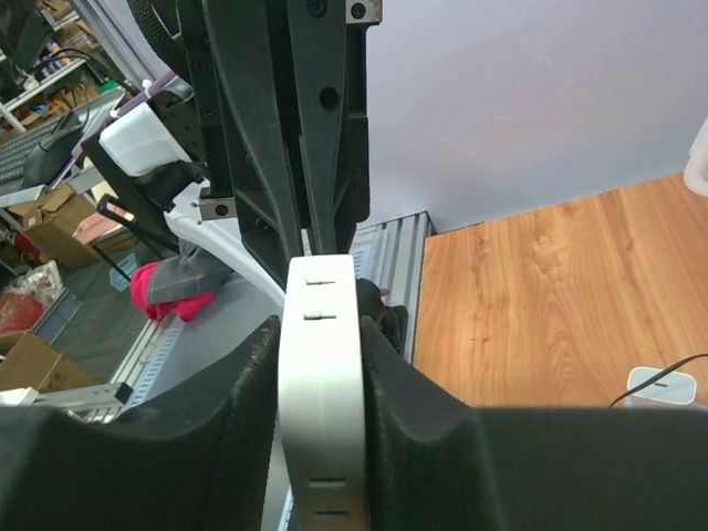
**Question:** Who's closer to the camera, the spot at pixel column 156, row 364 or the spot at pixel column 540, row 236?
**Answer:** The spot at pixel column 540, row 236.

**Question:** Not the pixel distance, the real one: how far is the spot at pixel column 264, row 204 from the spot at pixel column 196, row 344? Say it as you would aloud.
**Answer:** Seventy centimetres.

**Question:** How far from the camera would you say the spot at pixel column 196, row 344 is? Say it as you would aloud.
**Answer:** Eighty-two centimetres.

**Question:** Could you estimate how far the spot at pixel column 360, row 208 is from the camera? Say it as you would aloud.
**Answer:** Twenty-two centimetres.

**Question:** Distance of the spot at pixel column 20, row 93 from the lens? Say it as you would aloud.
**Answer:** Three hundred fifty-four centimetres.

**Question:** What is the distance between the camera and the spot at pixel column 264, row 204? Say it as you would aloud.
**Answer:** Nineteen centimetres.

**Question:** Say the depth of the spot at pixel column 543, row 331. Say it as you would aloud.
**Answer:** Fifty-three centimetres.

